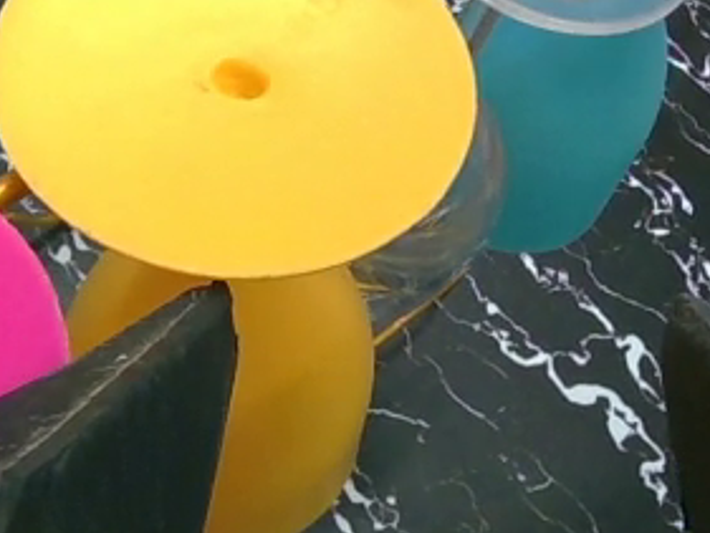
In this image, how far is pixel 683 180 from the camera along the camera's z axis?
634mm

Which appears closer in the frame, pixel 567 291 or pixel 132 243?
pixel 132 243

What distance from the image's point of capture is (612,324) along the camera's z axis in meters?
0.574

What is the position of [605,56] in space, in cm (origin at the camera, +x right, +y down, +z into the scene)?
(7.5, -6.3, 28.7)

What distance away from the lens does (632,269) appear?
0.594 metres

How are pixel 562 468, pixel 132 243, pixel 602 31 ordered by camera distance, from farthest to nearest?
pixel 562 468 > pixel 602 31 > pixel 132 243

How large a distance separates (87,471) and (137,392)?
0.050 ft

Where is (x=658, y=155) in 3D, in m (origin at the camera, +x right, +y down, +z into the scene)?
(0.201, -0.073, 0.637)

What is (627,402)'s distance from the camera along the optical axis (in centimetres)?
55.7

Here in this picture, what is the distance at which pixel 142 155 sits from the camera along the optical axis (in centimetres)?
14.2

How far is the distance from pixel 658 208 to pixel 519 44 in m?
0.362

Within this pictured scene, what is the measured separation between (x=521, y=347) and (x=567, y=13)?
0.385m

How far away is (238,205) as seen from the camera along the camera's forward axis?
0.141 m

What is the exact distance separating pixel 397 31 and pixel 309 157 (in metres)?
0.030

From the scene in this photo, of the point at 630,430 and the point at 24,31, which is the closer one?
the point at 24,31

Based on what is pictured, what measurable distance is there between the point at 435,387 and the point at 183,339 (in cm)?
40.4

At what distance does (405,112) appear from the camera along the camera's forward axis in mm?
154

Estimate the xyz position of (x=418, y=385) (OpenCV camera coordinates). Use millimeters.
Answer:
(34, 61, 523)

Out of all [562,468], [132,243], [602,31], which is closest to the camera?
[132,243]

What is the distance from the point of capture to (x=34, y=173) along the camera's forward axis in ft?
0.447

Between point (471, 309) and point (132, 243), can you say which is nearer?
point (132, 243)

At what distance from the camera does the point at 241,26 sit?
0.513 feet

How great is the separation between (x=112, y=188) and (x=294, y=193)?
0.025 m
